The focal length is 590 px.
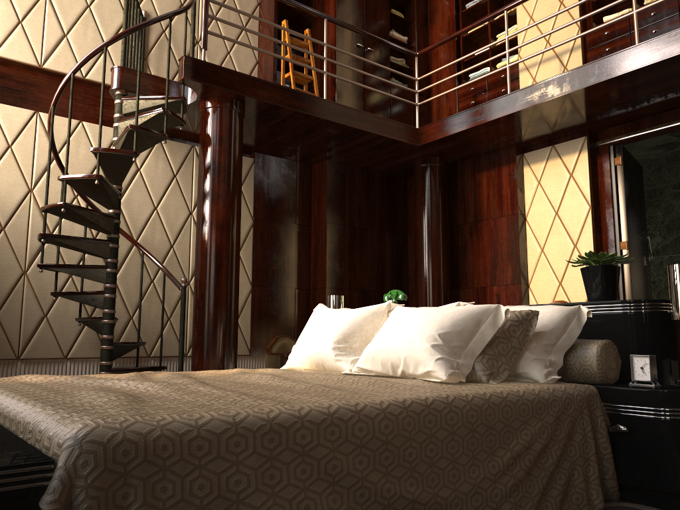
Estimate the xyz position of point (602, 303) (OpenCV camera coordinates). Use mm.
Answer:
(990, 182, 2220)

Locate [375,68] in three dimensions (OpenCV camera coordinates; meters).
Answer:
(0.35, -1.85, 5.83)

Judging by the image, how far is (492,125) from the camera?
4694 mm

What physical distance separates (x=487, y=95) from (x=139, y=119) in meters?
3.31

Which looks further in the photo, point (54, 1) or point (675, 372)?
point (54, 1)

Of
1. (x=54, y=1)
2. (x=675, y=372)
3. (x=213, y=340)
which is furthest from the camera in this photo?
(x=54, y=1)

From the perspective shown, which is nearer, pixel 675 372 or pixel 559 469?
pixel 559 469

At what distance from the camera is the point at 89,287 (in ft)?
14.2

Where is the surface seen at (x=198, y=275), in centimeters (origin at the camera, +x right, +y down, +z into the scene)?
(-96, 14, 401)

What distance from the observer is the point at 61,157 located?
170 inches

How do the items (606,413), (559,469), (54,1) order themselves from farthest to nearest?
1. (54,1)
2. (606,413)
3. (559,469)

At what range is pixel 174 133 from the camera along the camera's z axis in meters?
4.89

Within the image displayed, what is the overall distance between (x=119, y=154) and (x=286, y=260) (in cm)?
212

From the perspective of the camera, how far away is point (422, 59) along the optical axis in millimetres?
6244

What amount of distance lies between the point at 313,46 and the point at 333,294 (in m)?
2.42

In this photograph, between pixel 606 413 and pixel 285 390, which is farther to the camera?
pixel 606 413

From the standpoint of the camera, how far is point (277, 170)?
549cm

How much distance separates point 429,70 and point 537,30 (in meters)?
1.35

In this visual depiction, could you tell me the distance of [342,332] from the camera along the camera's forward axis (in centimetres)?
231

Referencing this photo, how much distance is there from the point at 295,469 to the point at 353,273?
4468 mm

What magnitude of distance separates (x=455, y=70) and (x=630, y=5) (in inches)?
65.4

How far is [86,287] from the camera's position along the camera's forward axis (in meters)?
4.33

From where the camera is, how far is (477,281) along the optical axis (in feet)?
17.6
